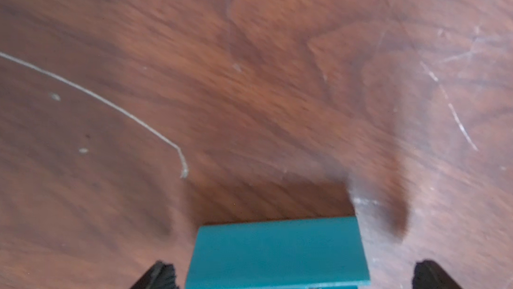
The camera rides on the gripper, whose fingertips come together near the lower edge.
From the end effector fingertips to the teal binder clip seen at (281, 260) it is 0.011 meters.
